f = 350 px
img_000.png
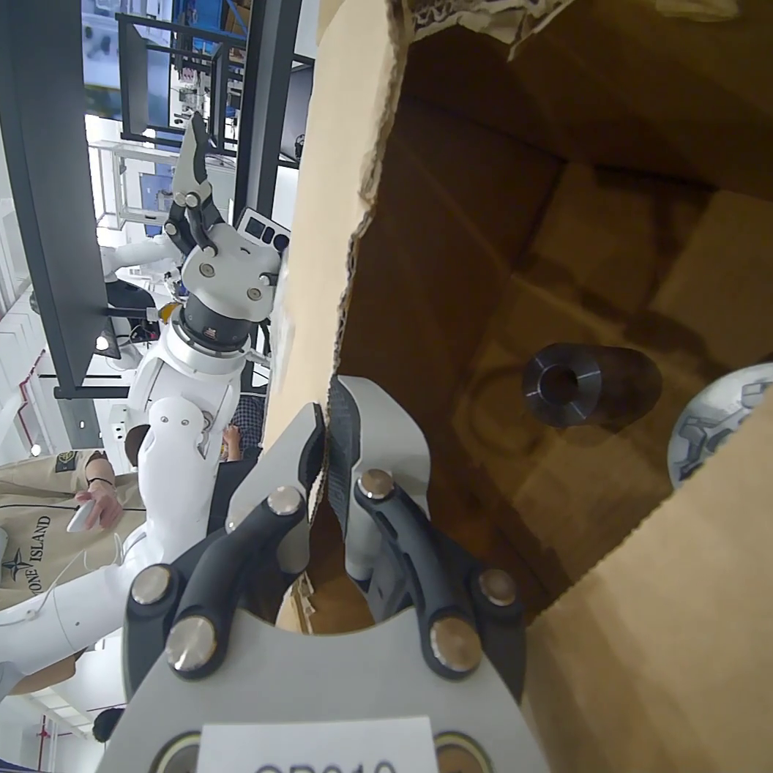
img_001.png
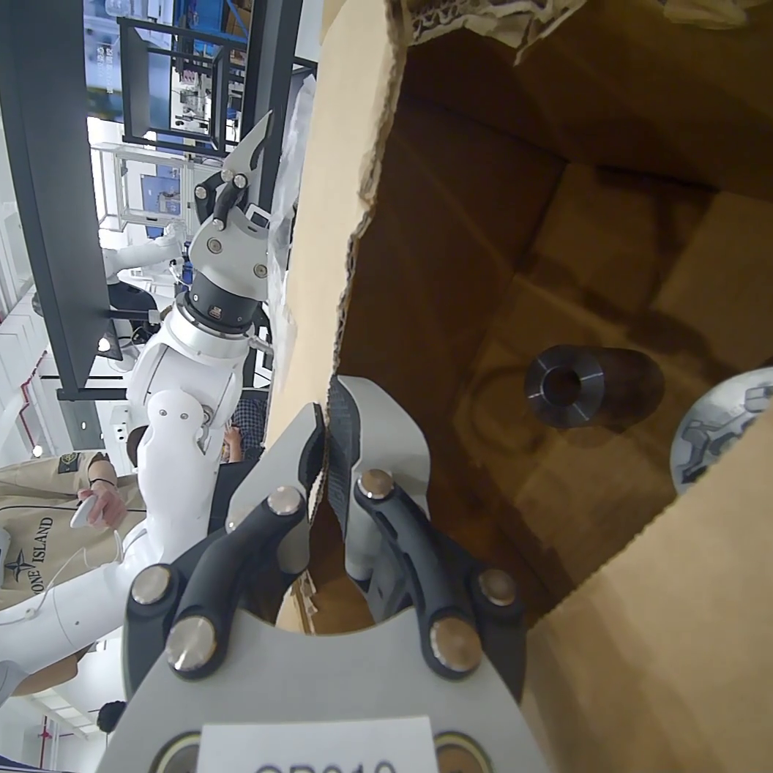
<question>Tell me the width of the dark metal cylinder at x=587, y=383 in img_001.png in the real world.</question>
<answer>0.036 m.</answer>
